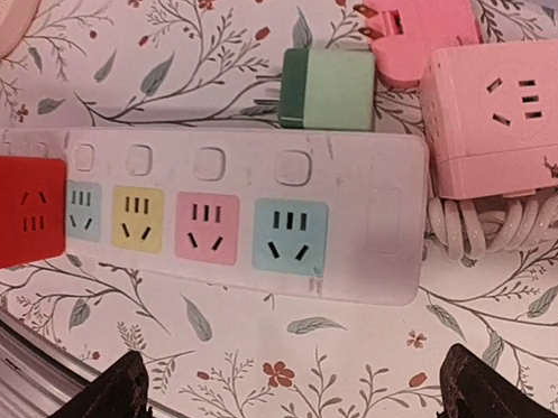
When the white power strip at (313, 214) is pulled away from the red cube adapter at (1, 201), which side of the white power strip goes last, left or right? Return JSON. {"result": "left"}
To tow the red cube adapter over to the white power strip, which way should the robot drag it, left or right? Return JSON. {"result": "right"}
